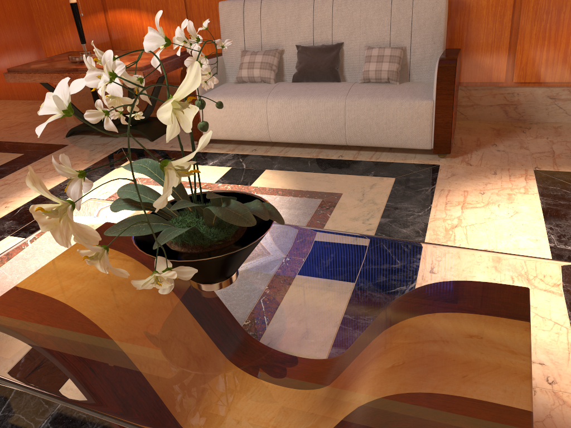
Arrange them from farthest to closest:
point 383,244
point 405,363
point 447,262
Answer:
point 383,244
point 447,262
point 405,363

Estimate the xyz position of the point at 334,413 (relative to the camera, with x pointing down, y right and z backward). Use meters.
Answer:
(0.37, 0.08, -0.84)

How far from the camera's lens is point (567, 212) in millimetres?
2325

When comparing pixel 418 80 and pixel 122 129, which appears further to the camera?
pixel 122 129

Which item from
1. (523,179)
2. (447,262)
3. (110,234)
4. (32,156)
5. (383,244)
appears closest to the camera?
(110,234)

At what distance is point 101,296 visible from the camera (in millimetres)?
1197

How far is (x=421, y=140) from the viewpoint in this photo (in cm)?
300

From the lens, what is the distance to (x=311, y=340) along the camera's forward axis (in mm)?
1001

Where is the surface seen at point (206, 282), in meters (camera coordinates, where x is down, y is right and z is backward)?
(0.21, -0.19, -1.16)

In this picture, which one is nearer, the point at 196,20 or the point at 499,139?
the point at 499,139

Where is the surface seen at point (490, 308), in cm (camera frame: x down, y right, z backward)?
(24, 43, -104)

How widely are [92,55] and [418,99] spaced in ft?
7.79

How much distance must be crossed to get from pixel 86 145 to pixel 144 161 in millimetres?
2904

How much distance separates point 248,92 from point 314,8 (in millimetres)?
722

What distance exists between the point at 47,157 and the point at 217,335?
312cm

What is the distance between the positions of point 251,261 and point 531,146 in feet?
8.07

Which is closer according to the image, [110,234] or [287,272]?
[110,234]

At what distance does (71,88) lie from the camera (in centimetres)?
85

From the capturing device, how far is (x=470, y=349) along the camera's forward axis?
0.94 metres

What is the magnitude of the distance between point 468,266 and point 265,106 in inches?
89.8

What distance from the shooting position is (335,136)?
10.4 ft

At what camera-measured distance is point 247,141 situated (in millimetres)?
3608

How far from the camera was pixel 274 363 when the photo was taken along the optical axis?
3.13 ft
